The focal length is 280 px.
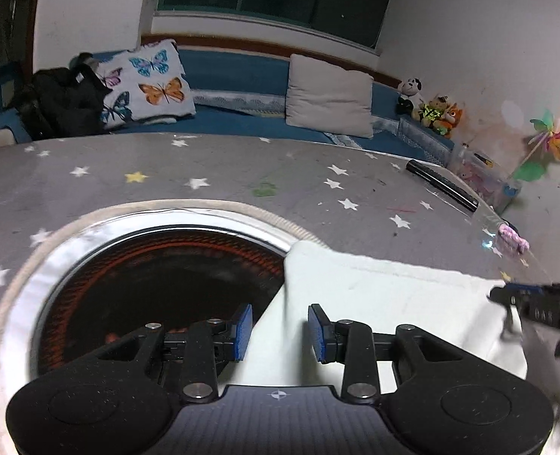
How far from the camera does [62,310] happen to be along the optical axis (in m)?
0.149

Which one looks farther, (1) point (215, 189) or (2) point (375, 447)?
(1) point (215, 189)

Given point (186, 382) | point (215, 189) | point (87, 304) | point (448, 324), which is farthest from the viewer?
point (215, 189)

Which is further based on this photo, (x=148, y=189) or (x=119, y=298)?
(x=148, y=189)

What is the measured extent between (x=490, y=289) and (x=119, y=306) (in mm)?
359

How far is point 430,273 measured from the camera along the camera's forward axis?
0.254 m

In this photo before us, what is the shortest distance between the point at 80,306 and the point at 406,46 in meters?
2.689

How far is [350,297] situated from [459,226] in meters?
0.276

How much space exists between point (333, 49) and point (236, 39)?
947 millimetres

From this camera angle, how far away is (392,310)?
207mm

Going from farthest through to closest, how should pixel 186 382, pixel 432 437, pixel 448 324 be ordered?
1. pixel 448 324
2. pixel 186 382
3. pixel 432 437

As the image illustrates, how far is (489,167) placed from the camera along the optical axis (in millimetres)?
1125

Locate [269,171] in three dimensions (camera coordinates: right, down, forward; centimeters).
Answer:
(-1.4, -7.1, 35.1)

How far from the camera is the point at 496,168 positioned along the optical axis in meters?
1.222

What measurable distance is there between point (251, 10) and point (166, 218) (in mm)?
2469

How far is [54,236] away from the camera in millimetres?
191

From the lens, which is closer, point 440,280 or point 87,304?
point 87,304

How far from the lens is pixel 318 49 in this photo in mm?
2073

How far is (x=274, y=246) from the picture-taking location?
250mm

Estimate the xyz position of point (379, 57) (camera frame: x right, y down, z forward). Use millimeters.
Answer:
(956, -1657, 2239)

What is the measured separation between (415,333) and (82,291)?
211 mm

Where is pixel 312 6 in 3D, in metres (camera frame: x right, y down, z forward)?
(0.287, -2.010, 1.942)

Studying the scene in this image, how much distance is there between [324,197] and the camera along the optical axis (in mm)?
328
